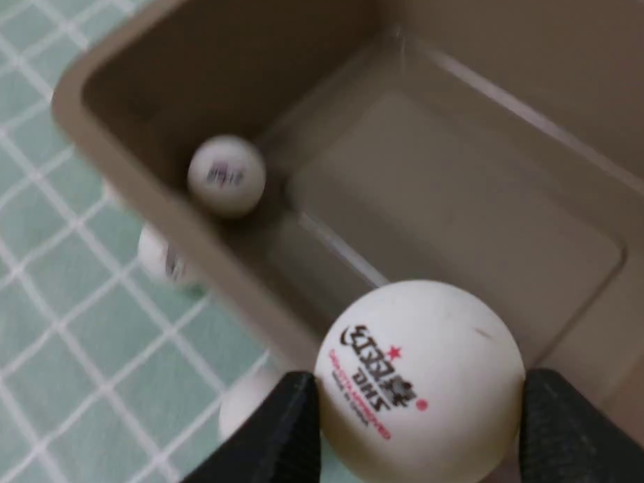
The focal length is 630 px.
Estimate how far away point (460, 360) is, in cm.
10.2
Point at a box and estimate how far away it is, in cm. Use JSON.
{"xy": [551, 149], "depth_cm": 34.4}
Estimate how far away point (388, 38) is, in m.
0.39
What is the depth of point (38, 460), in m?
0.30
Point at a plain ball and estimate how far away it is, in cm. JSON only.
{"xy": [421, 370], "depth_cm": 10.1}
